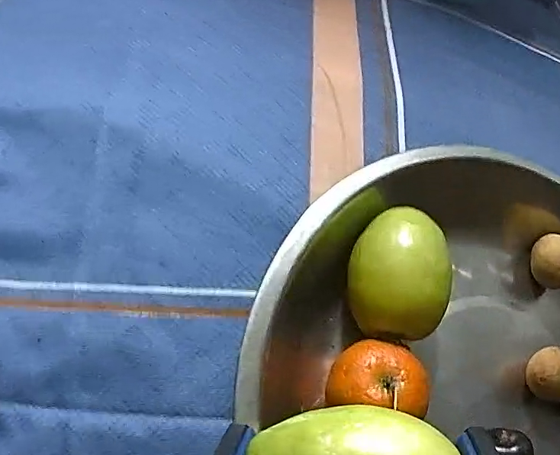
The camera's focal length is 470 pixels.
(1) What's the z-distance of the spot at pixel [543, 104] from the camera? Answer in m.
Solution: 0.272
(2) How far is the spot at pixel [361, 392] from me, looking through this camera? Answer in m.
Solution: 0.140
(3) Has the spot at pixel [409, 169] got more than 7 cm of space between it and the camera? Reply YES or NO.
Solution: YES
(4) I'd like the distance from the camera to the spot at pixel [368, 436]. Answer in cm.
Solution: 9.1
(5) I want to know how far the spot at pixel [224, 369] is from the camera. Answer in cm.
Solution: 15.8
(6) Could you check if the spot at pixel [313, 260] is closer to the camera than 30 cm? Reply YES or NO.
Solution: YES
